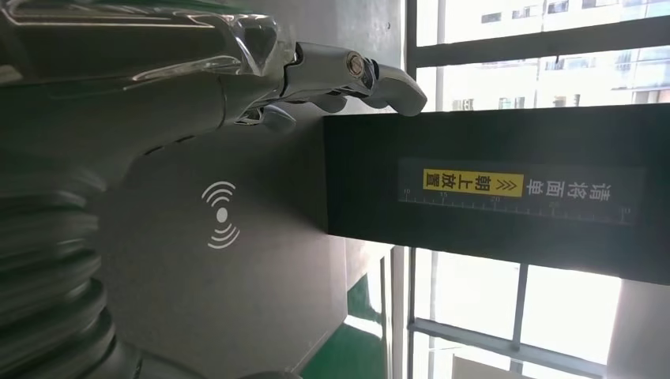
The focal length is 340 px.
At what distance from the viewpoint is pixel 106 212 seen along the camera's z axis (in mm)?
200

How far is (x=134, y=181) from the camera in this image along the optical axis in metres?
0.215

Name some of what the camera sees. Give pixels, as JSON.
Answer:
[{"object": "column", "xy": [483, 181]}]
